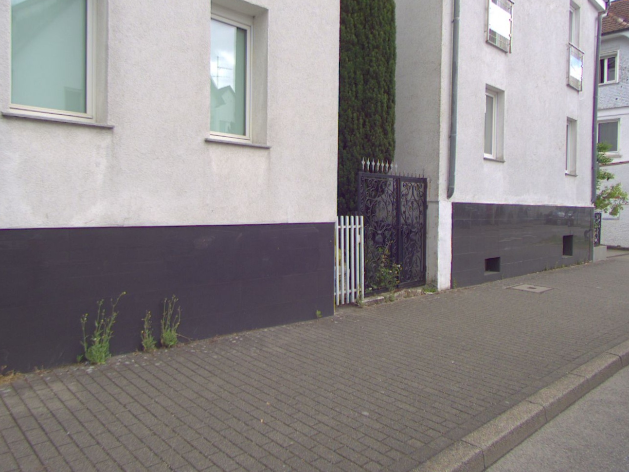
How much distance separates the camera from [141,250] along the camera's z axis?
14.1 feet

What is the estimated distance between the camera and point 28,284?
361cm

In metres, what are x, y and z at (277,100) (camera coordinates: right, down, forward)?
(-0.42, -1.48, 5.40)

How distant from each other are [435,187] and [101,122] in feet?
19.3

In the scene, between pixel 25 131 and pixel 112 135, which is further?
pixel 112 135

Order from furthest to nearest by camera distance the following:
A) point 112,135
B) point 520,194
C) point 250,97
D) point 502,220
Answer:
point 520,194 > point 502,220 > point 250,97 > point 112,135

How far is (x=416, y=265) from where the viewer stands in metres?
8.64

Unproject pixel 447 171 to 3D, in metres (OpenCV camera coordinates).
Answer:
(2.28, -1.08, 8.50)

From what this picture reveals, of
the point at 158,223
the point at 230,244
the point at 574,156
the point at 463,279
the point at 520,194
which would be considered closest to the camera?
the point at 158,223

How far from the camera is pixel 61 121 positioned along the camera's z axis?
148 inches

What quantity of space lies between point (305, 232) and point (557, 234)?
8808 millimetres

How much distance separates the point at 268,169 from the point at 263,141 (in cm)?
30

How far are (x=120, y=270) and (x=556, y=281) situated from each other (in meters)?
8.83

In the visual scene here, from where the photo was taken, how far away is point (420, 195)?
8.57m

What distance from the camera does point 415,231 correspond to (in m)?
8.19

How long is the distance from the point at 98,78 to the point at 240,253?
7.13 feet

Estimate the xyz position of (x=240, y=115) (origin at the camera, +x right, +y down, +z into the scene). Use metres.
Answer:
(-0.87, -1.36, 5.57)

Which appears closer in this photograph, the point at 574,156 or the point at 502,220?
the point at 502,220

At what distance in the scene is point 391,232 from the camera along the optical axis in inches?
307

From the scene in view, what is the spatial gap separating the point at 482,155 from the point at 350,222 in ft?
12.8

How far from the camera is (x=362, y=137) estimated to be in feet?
24.6

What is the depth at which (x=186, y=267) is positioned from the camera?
463 cm

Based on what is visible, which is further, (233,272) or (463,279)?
(463,279)
